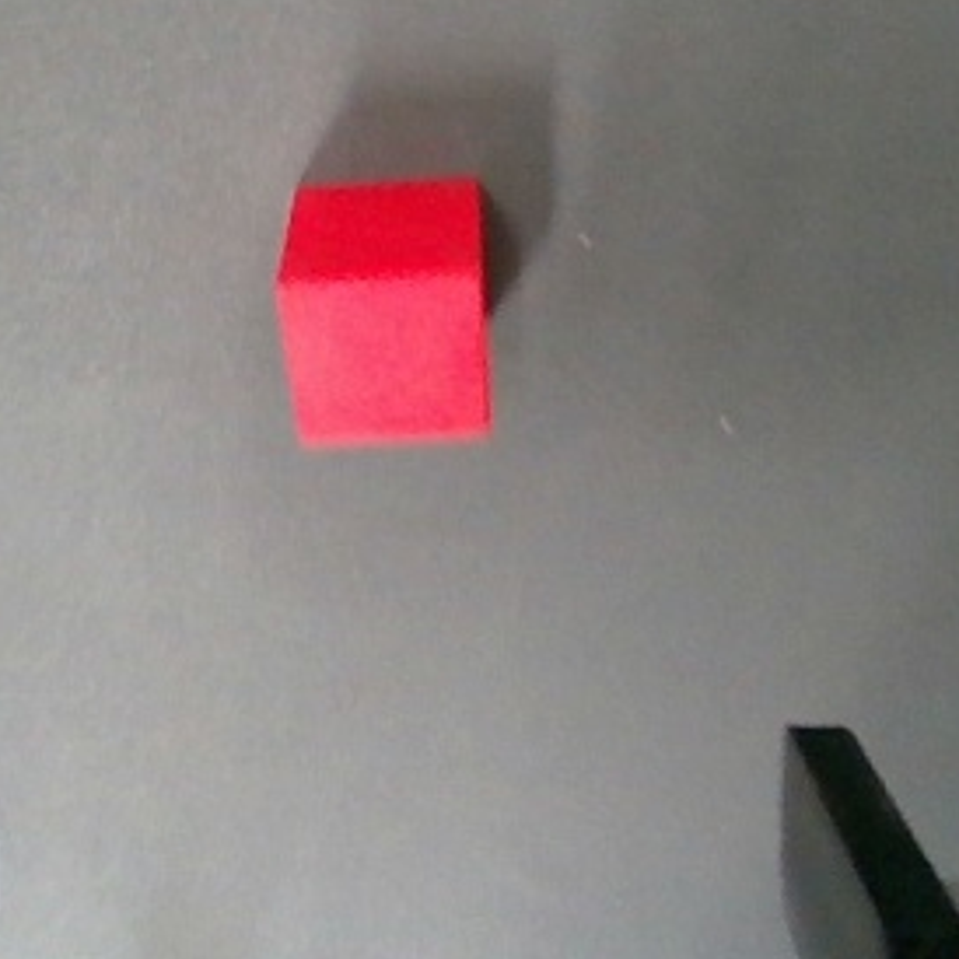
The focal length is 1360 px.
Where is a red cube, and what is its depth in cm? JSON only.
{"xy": [379, 285], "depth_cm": 22.6}
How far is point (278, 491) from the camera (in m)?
0.300
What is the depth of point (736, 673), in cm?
33.1
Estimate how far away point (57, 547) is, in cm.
31.0
